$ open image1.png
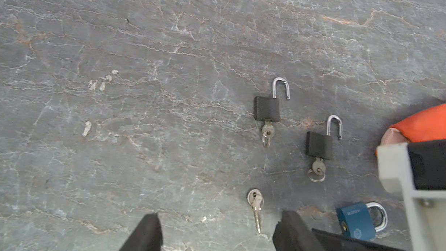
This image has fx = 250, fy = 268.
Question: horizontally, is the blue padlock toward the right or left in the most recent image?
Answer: right

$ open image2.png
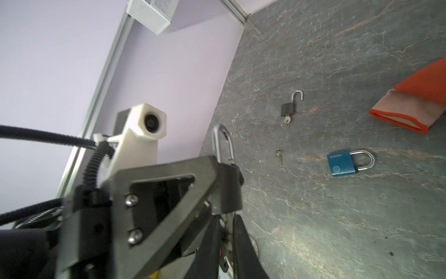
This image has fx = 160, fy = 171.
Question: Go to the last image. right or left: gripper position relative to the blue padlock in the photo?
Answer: left

